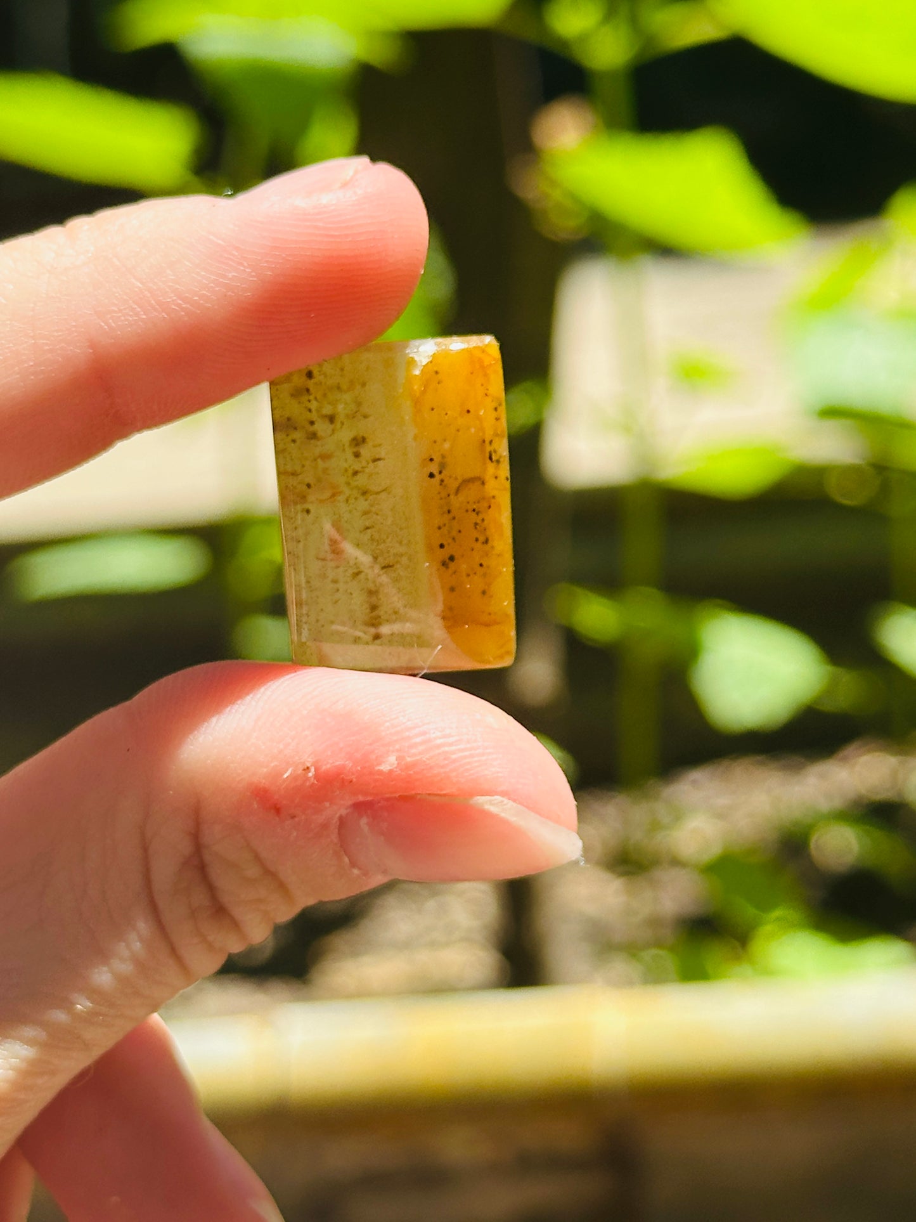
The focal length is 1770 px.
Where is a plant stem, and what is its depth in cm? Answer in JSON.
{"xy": [645, 468], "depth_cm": 58.6}
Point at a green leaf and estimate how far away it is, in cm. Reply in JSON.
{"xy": [674, 188], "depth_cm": 47.7}
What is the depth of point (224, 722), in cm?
37.6
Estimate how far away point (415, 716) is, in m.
0.373
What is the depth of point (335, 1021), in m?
0.505
